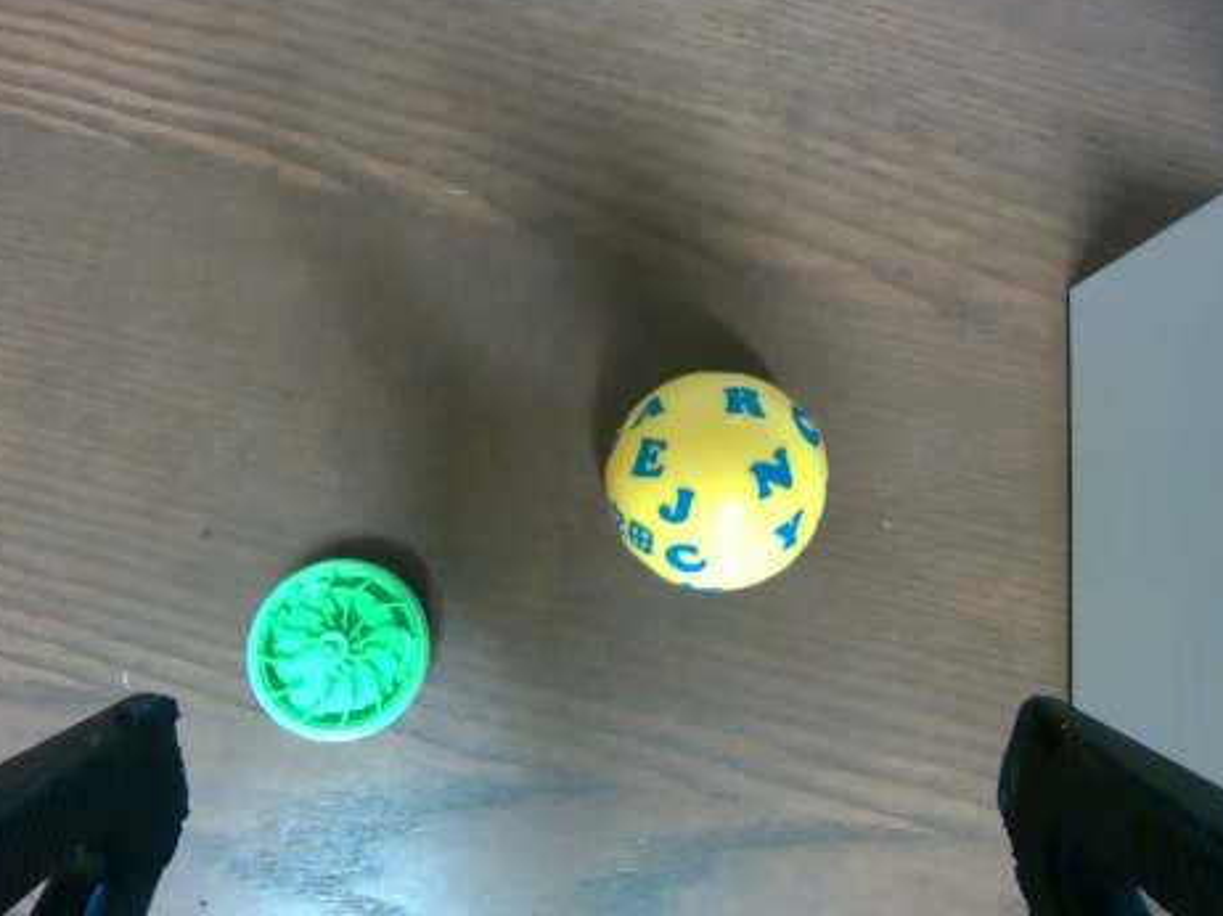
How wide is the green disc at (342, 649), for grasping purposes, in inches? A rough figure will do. Somewhere near 2in.
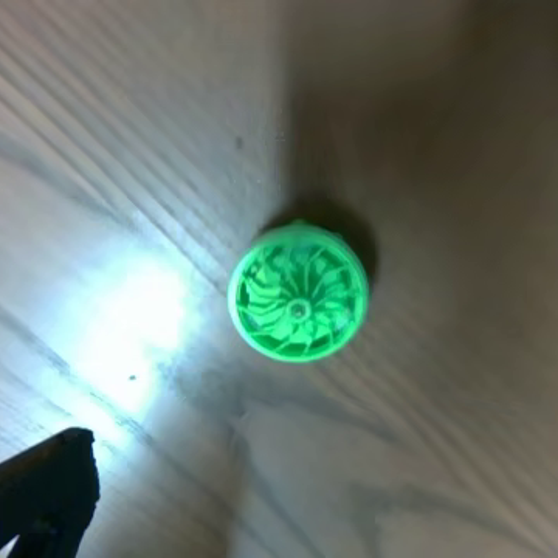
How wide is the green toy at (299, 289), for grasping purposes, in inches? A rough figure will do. Somewhere near 2in.
